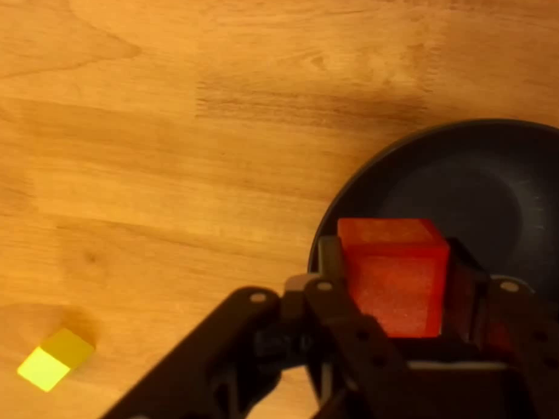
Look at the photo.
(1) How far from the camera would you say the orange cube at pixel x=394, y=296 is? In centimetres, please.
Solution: 15
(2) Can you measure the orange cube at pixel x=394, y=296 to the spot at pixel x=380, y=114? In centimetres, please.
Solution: 14
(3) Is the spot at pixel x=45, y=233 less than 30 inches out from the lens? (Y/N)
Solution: Y
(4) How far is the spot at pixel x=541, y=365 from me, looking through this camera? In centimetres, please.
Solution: 8
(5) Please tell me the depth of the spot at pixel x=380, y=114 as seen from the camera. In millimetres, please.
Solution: 260
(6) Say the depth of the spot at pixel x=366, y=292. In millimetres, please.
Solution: 152
